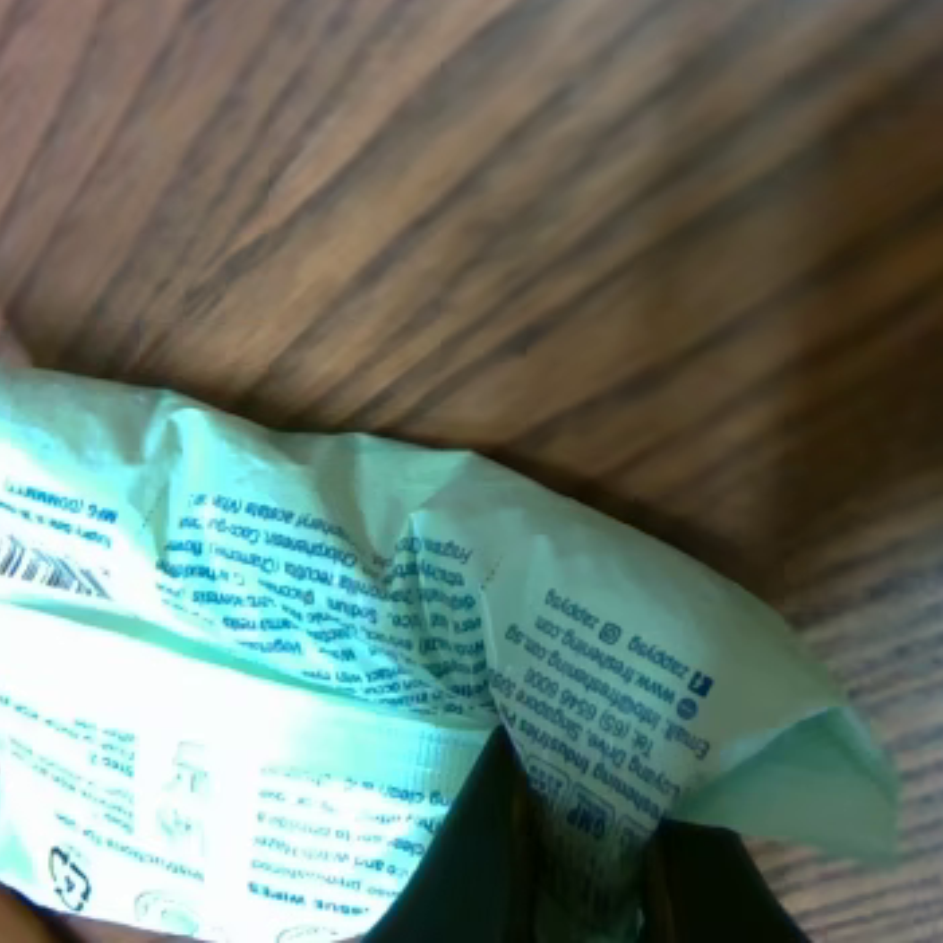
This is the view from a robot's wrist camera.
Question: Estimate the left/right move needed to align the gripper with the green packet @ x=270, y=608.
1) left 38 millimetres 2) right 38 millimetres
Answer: 1) left 38 millimetres

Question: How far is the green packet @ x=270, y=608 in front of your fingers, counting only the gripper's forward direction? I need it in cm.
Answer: 1.1 centimetres

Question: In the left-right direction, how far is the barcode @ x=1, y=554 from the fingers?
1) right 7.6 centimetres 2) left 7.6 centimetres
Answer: 2) left 7.6 centimetres

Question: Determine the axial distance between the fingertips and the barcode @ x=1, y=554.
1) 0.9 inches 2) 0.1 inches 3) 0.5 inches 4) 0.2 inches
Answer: 1) 0.9 inches

